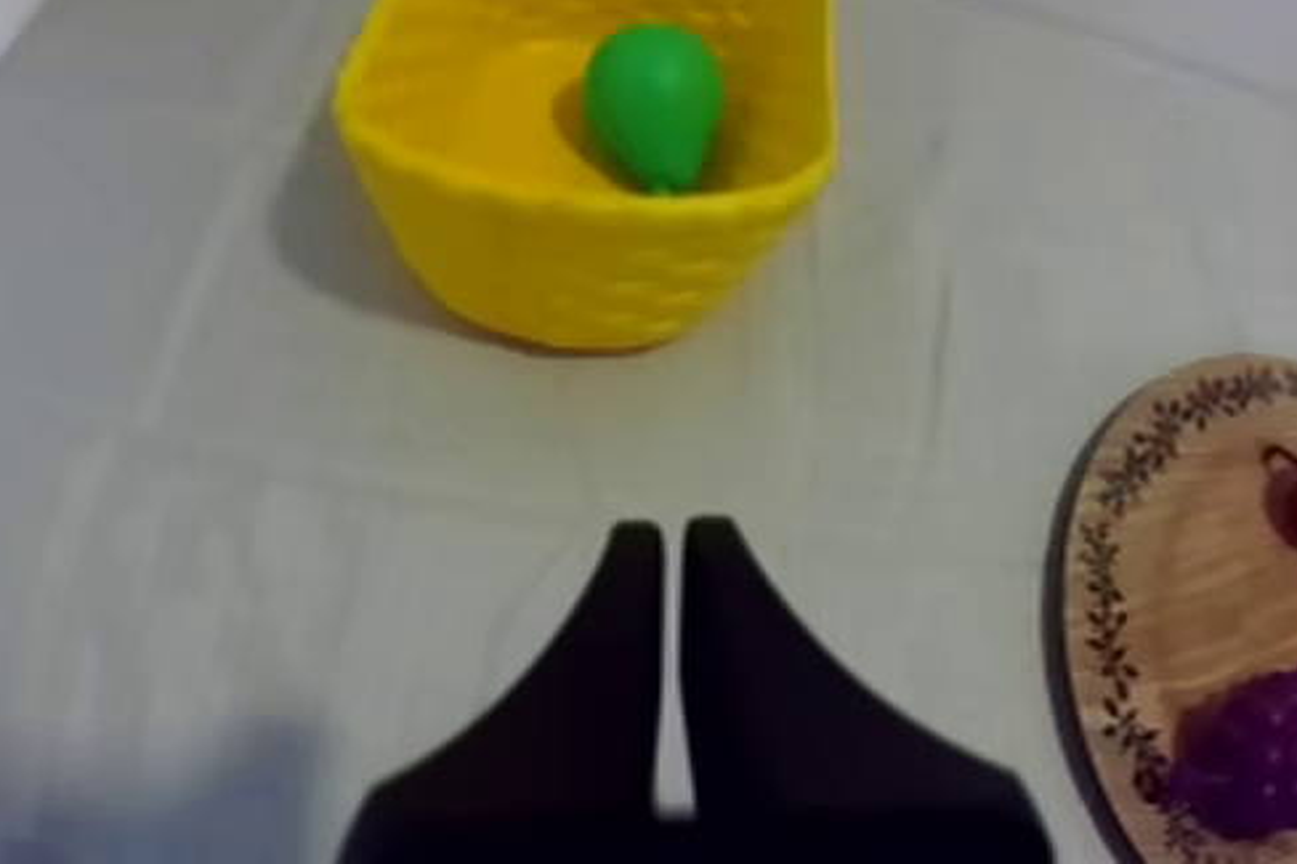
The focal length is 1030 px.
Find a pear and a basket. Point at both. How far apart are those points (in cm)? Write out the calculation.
Pear: at (657, 107), depth ~ 46.9 cm
Basket: at (564, 264), depth ~ 38.5 cm
Gap in the image plane ~ 9.0 cm
Depth gap = 46.9 - 38.5 = 8.4 cm
Total distance = sqrt(gap in the image plane**2 + depth gap**2) = sqrt(9.0**2 + 8.4**2) = 12.3 cm
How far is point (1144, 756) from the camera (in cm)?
37.6
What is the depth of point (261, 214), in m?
0.469
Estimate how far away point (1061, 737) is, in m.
0.385
